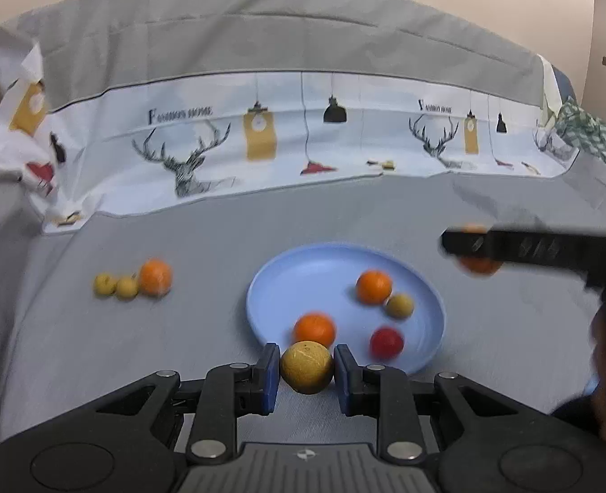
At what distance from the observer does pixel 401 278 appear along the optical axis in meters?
0.374

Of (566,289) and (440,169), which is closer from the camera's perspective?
(566,289)

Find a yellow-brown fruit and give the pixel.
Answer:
(306, 366)

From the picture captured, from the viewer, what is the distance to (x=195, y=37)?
0.525 m

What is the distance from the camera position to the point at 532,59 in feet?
2.943

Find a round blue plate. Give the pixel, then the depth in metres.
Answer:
[299,276], 0.378 metres

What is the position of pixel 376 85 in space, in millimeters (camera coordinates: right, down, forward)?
(167, -378, 701)

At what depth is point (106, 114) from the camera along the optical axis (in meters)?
0.505

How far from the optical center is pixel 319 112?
26.61 inches

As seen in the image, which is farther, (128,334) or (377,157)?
(377,157)

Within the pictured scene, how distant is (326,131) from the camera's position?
0.693 metres

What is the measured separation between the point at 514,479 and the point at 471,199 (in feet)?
2.075

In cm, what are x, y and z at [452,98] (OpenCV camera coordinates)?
(40.8, -41.7, 79.1)

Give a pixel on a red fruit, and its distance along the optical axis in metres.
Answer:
[386,342], 0.280 metres

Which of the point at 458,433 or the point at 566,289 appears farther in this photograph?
the point at 566,289

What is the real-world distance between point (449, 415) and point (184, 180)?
602 millimetres

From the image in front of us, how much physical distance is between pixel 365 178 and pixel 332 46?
1.028 feet

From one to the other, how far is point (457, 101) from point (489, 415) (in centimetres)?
94.1

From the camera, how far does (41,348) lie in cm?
25.3

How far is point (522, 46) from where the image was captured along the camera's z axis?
86.6 cm

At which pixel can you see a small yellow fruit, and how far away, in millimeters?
(400,305), 324 millimeters
